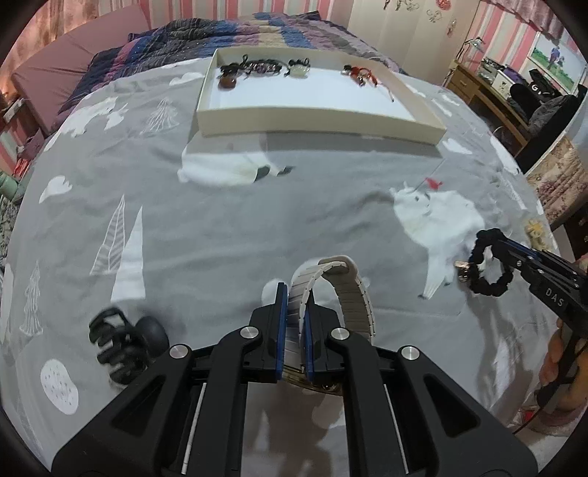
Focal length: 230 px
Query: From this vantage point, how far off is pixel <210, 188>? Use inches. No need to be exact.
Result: 7
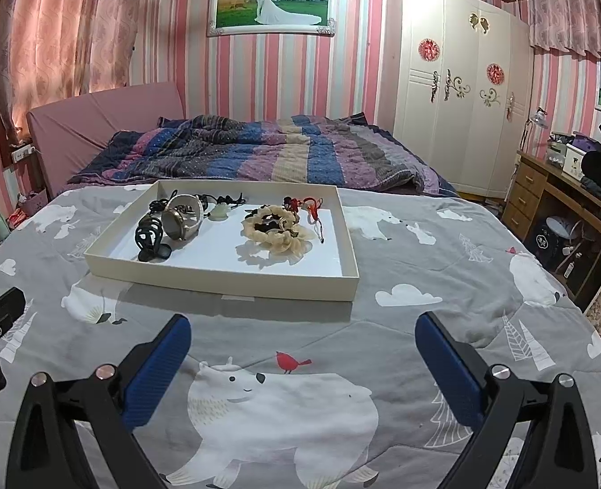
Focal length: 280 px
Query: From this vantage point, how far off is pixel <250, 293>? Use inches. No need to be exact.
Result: 11
